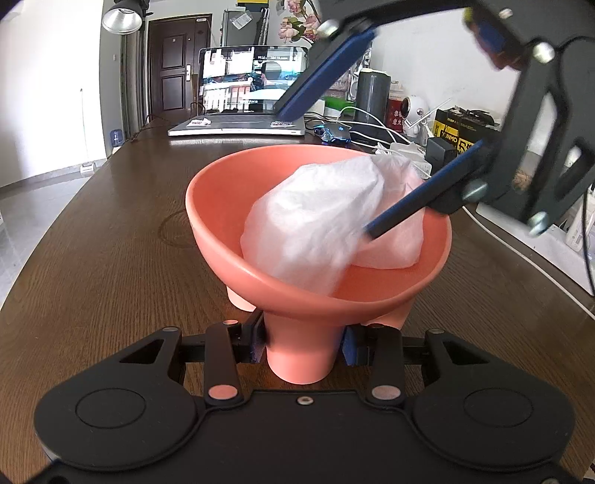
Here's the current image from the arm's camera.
Input: Is it point (179, 37) or the bowl @ (223, 208) that's closer to the camera? It may not be in the frame, in which case answer absent.
Output: The bowl @ (223, 208)
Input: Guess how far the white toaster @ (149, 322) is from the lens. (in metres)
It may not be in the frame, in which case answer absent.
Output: absent
